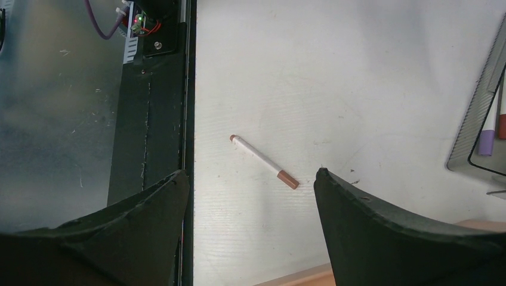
**Question:** What distance along the pointing axis separates the jaws from the marker located at (287, 179)?
**Answer:** around 113 mm

**Question:** What's the left-right separation from the fingertips to the marker located at (287, 179)?
**Answer:** 49 mm to the right

